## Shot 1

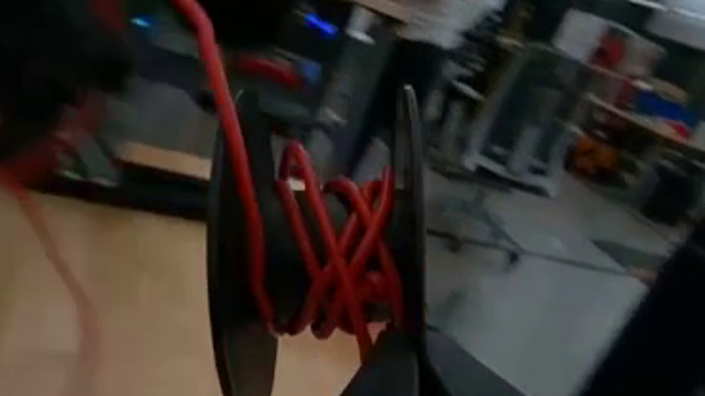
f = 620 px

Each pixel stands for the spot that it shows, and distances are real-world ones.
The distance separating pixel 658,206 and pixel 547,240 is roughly 1.80m.
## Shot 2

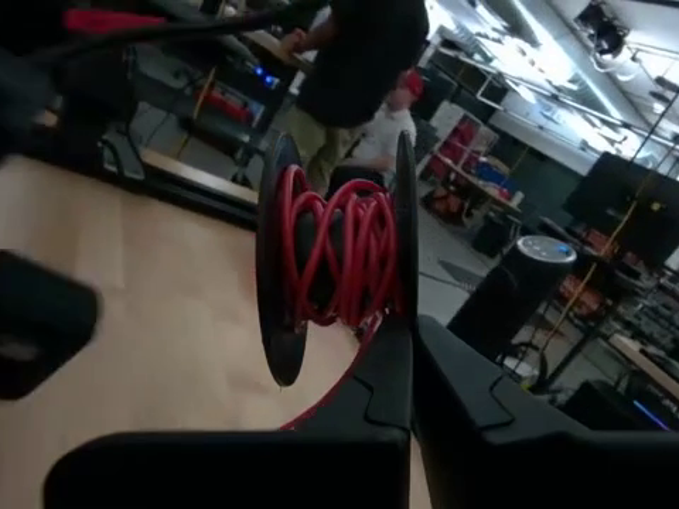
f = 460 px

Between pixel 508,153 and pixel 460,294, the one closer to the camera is pixel 460,294.
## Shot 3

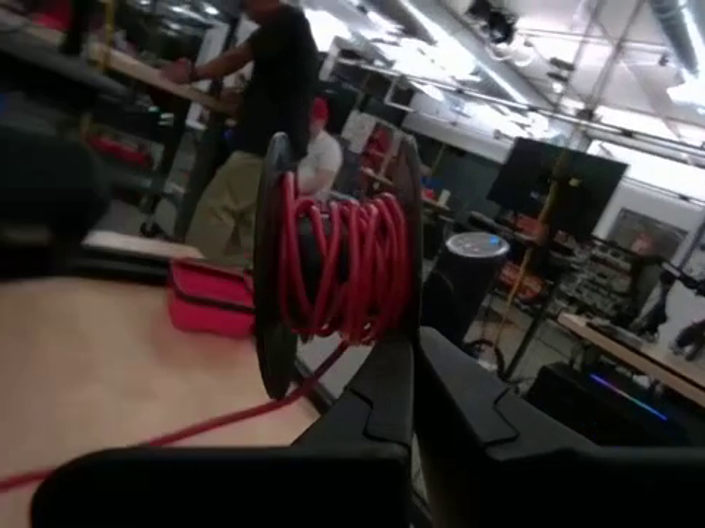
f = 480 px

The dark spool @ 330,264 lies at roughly 0.11m from the camera.
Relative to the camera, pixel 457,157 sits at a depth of 5.27m.
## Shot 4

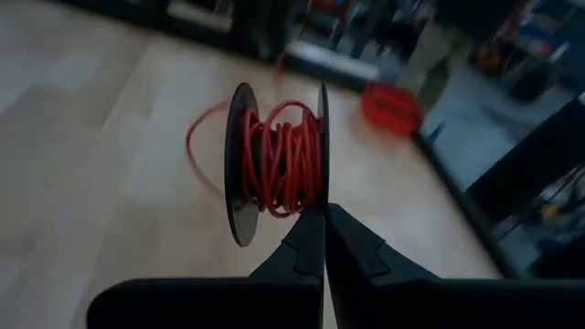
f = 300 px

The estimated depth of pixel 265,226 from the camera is 0.31m.
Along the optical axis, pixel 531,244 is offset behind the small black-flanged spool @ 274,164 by 1.76m.
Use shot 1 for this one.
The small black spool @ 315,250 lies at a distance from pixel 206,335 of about 0.37m.
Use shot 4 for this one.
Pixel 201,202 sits 0.30m from the camera.
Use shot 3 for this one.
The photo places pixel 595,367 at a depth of 2.18m.
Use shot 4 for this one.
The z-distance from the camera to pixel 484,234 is 0.44m.
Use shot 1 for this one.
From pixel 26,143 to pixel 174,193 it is 0.14m.
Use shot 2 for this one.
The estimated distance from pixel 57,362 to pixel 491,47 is 5.85m.
